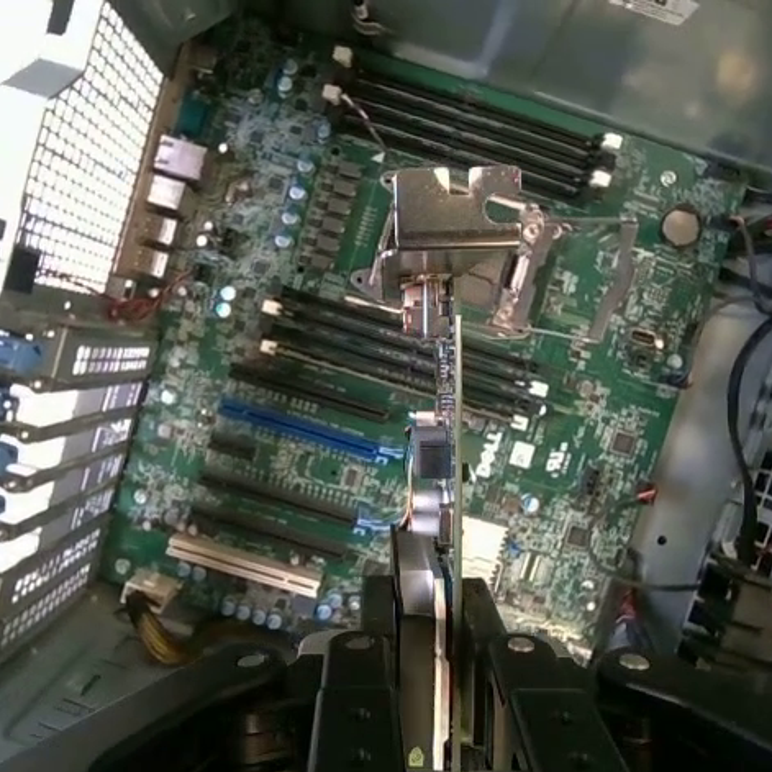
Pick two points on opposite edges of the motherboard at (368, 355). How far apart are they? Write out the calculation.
Real span: about 28.6 cm
Opposite edges: (165, 297), (663, 439)
Span in pixels = sqrt((663 - 165)^2 + (439 - 297)^2) = 518 px
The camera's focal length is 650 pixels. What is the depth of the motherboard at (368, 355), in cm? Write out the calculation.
Depth = focal length * real span / span in pixels = 650 * 28.6 / 518 = 35.9 cm
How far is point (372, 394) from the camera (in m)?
0.355
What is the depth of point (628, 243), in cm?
29.5
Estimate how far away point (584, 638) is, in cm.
36.5
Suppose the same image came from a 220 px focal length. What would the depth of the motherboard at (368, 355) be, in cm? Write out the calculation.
Depth = focal length * real span / span in pixels = 220 * 28.6 / 518 = 12.1 cm
